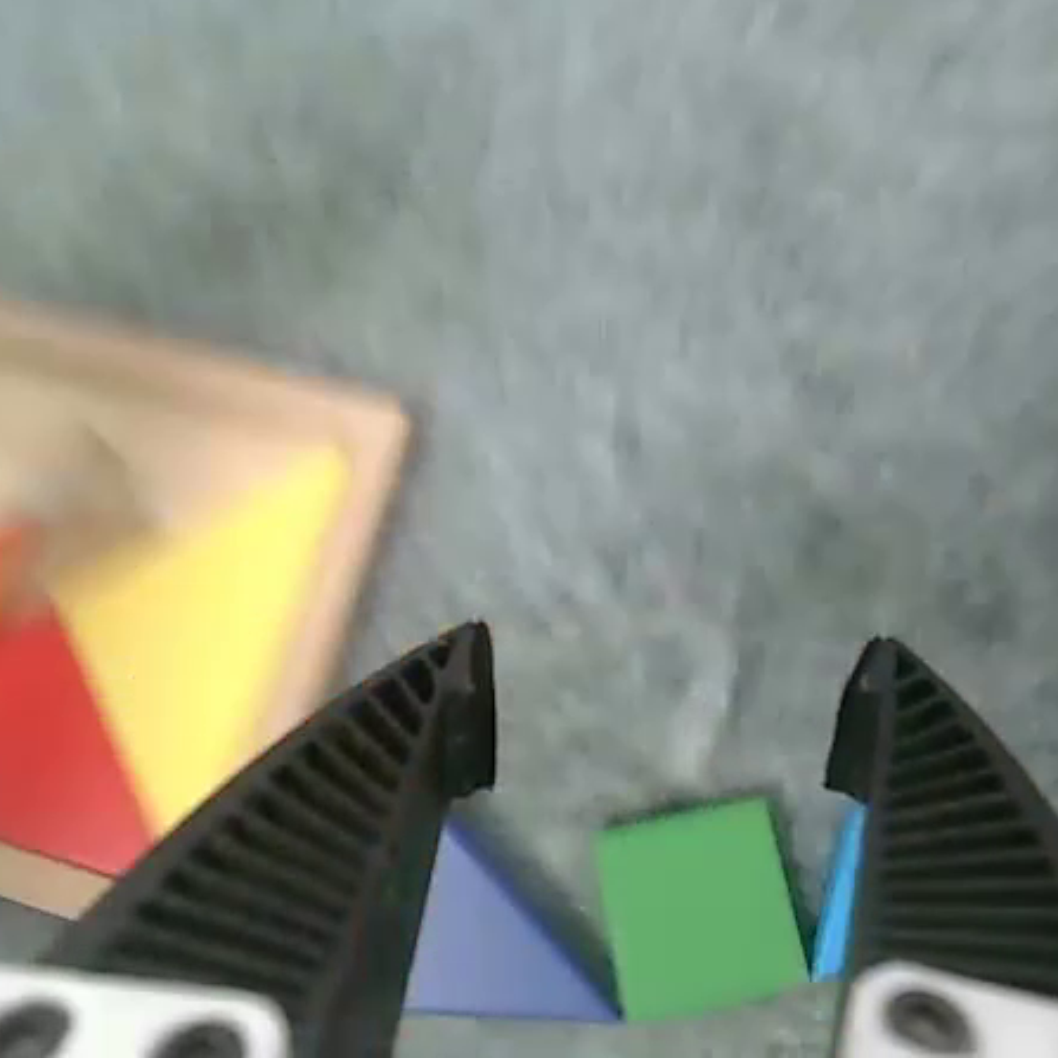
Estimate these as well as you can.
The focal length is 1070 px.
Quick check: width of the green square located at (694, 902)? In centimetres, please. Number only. 4.0
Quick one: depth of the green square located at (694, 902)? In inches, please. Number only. 8.7
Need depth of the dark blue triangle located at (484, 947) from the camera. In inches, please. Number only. 8.8
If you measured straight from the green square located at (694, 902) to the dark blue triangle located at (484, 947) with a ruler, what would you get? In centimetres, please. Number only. 4.5
